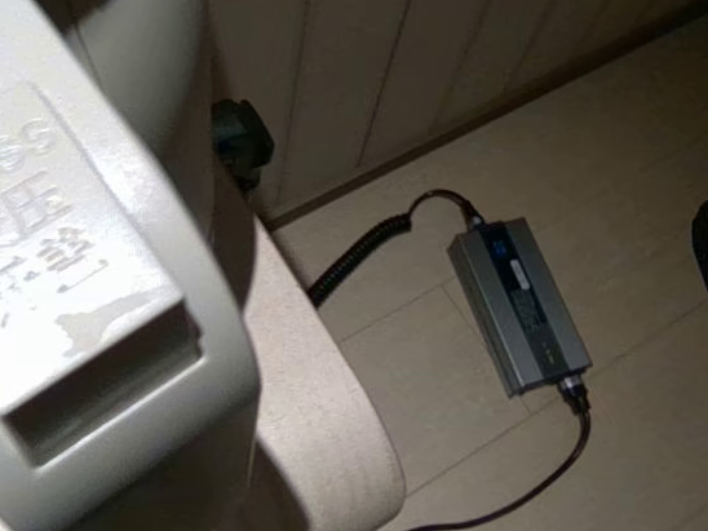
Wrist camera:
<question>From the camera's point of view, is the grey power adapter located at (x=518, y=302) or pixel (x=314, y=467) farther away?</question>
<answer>The grey power adapter located at (x=518, y=302) is further away.</answer>
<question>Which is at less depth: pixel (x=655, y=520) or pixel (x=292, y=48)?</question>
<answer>That would be pixel (x=292, y=48).</answer>
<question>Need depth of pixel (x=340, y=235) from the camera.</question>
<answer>Somewhere near 45.9 inches.</answer>
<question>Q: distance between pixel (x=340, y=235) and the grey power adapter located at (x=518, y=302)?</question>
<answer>My estimate is 10.2 inches.</answer>
